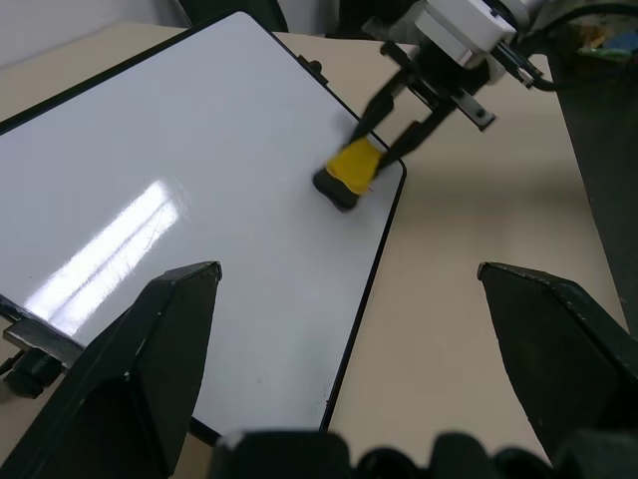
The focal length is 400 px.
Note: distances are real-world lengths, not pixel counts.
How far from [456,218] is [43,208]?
27.6 cm

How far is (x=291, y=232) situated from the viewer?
0.241 meters

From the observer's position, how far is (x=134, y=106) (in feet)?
0.686

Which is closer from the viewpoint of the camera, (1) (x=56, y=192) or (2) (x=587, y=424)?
(2) (x=587, y=424)

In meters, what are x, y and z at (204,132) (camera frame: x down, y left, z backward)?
(-0.065, 0.069, -0.233)

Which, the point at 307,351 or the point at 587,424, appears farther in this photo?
the point at 307,351

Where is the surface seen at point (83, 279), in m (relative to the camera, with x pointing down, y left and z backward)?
(0.015, 0.096, -0.158)

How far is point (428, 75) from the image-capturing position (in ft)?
0.881

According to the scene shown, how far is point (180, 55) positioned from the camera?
0.248m

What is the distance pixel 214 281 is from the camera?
0.335ft

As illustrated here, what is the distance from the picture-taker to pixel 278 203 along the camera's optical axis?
24.6cm

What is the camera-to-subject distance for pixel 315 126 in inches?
12.08

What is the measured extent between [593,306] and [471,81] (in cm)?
23.4

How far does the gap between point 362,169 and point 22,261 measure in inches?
8.02

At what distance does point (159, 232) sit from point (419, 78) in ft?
0.667

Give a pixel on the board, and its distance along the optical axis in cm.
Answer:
(200, 180), 21.6 cm

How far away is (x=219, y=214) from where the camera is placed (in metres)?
0.214

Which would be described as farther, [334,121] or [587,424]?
[334,121]
